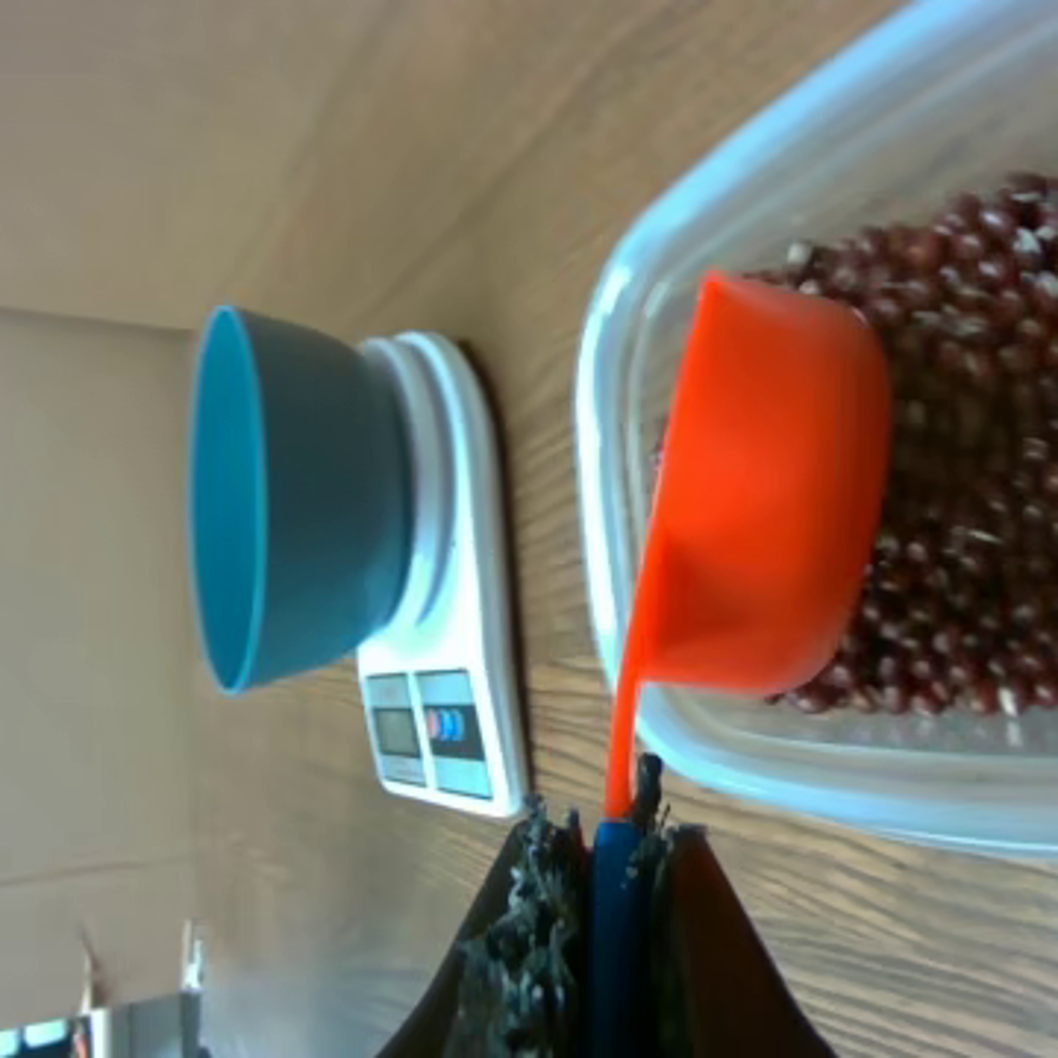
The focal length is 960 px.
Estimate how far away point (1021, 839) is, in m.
0.129
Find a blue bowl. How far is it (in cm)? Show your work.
Pixel: (298, 427)
Edges: (299, 327), (299, 671)
Size in the image = 671 − 327 = 344 px
Actual size ≈ 13.8 cm
Distance = focal length × actual size ÷ size in the image = 960 × 13.8 ÷ 344 = 38.5 cm
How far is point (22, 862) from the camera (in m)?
1.018
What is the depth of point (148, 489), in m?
1.111
